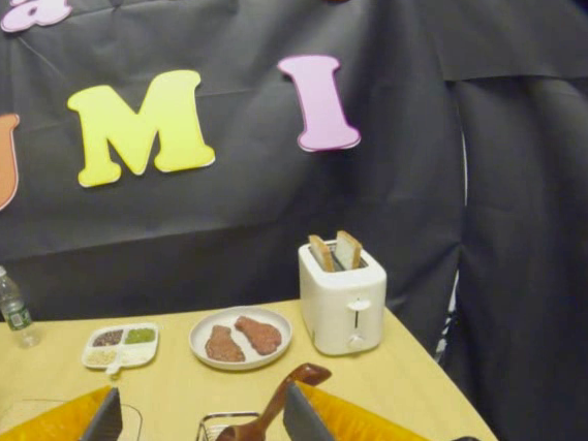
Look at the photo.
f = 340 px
[INFO] sensor-to-compartment dish at <121, 346> distance: 560 millimetres
[INFO] the bottle at <12, 307> to the plate at <242, 338> straight line: 519 millimetres
[INFO] the dark wooden spoon at <265, 419> or the plate at <242, 338> farther away: the plate
